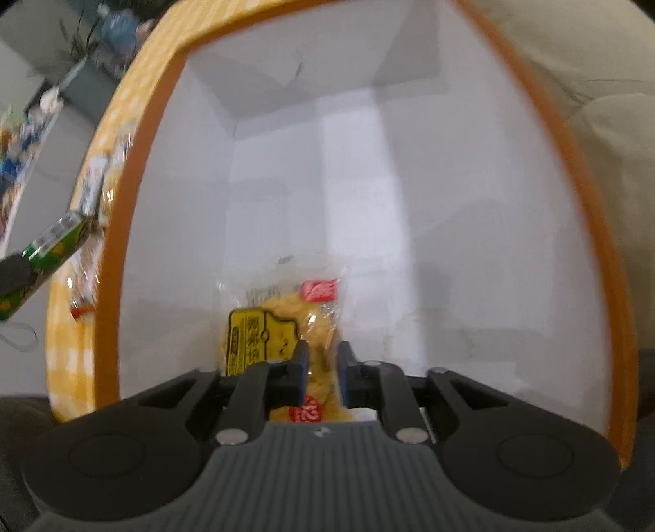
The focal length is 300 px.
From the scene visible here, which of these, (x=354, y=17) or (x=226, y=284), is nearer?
(x=354, y=17)

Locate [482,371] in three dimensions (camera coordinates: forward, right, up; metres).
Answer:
(0.170, 0.102, -0.061)

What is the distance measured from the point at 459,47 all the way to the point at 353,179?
13.4 cm

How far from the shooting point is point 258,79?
0.217 meters

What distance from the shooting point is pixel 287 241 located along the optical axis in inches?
9.27

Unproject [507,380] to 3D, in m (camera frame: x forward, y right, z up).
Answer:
(0.161, 0.118, -0.067)

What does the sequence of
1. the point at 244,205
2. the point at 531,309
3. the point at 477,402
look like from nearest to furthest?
the point at 477,402 → the point at 531,309 → the point at 244,205

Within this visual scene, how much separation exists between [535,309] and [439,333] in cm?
6.7

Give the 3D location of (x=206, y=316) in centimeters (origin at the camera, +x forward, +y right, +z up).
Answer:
(20.8, -8.2, -2.9)

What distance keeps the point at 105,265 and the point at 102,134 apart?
18.82 inches

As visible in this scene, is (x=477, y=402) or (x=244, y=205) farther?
(x=244, y=205)

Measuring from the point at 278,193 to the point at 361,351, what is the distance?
0.143 m

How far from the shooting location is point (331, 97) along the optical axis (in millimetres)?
242

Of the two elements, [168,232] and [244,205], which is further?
[244,205]

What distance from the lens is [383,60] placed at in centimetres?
20.2

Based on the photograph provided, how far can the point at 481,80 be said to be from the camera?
0.450ft

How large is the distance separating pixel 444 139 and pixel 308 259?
14.8cm

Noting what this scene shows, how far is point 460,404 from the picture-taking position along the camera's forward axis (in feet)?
0.215

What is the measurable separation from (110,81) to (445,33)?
1.837 metres

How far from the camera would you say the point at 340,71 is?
0.703 ft

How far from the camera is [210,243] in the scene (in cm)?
22.2

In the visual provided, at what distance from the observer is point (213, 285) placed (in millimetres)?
220

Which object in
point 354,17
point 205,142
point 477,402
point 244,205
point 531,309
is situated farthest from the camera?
point 244,205
